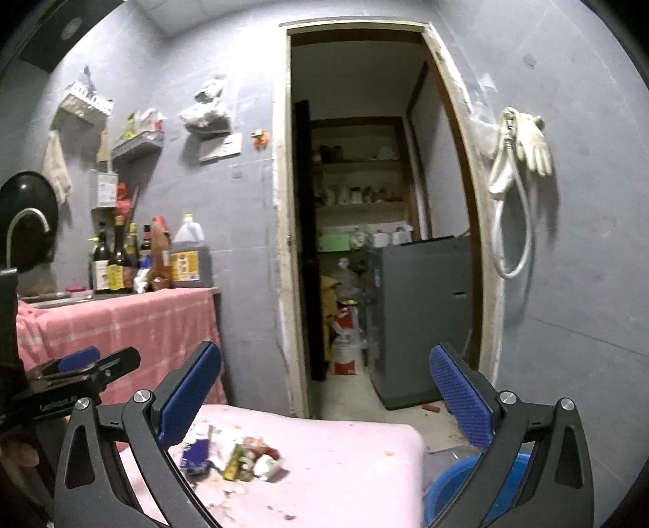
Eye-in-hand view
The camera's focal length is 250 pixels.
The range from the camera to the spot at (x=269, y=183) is 76.5cm.
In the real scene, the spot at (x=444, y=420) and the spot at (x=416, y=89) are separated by 211.7cm, point to point.
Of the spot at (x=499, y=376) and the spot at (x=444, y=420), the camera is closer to the spot at (x=499, y=376).
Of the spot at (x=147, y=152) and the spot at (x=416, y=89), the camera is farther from the spot at (x=416, y=89).
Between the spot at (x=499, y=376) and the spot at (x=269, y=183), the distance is 107.8cm.
